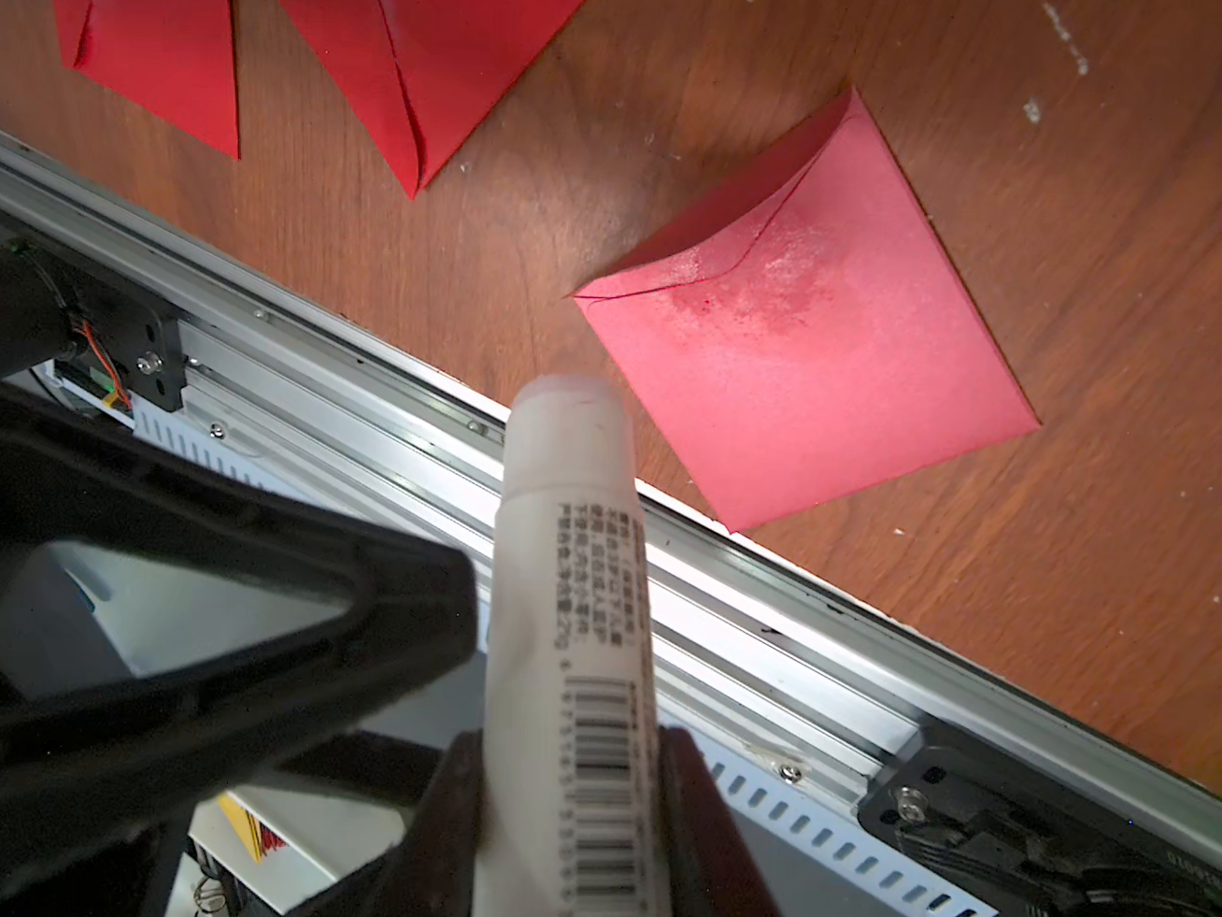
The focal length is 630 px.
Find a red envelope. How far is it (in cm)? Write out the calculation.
Pixel: (793, 334)
Edges: (656, 423), (945, 257)
Size in the image = √((945 - 656)² + (423 - 257)²) = 333 px
True size ≈ 10.4 cm
Distance from the camera = focal length · true size / size in the image = 630 · 10.4 / 333 = 19.7 cm
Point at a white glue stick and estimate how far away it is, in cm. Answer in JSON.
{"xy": [569, 867], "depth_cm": 6.9}
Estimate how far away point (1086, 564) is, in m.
0.194
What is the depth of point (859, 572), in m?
0.229
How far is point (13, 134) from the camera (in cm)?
32.4
